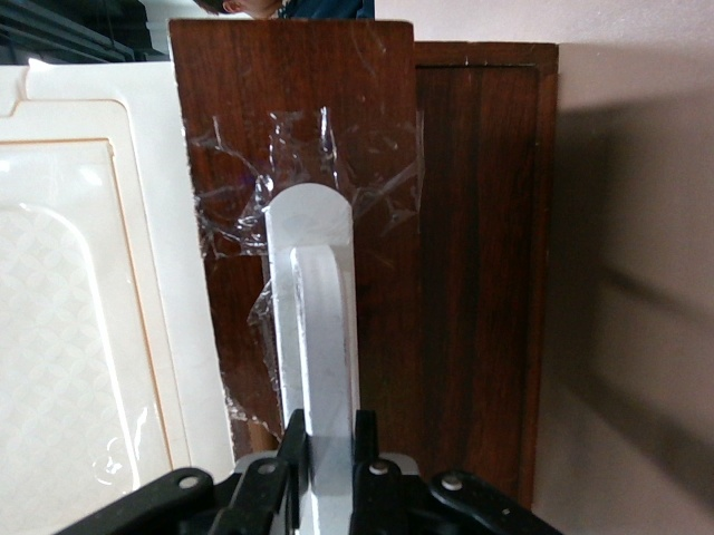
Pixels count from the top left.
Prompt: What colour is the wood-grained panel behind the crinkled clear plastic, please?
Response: The panel is dark reddish brown.

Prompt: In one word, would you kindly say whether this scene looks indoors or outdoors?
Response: Indoors

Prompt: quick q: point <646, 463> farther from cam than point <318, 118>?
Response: Yep

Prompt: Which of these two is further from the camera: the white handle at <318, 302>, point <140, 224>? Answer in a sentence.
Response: Point <140, 224> is further.

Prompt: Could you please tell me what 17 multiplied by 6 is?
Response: 17 multiplied by 6 is 102.

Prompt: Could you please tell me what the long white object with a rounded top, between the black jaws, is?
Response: It is a handle.

